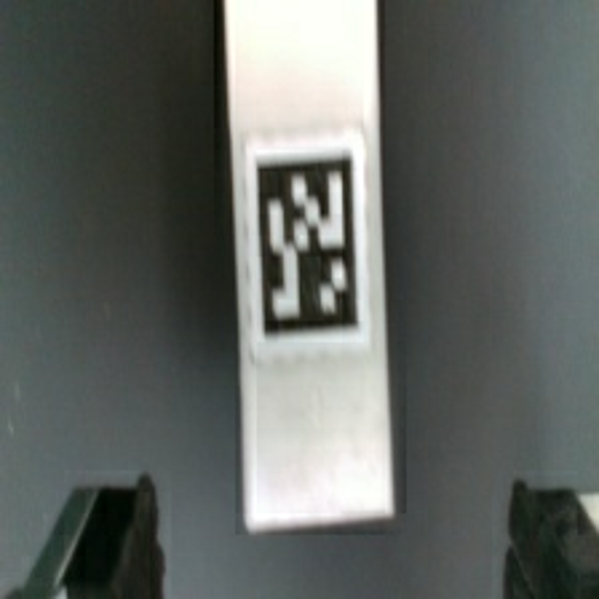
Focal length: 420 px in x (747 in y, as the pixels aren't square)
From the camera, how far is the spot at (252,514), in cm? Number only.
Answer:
8.7
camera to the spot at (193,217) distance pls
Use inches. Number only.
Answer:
4.6
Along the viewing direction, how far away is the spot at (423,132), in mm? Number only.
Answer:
116
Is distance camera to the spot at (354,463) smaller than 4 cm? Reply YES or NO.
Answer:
NO
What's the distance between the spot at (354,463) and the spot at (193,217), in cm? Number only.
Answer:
5.9
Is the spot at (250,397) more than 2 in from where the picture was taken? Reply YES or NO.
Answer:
YES
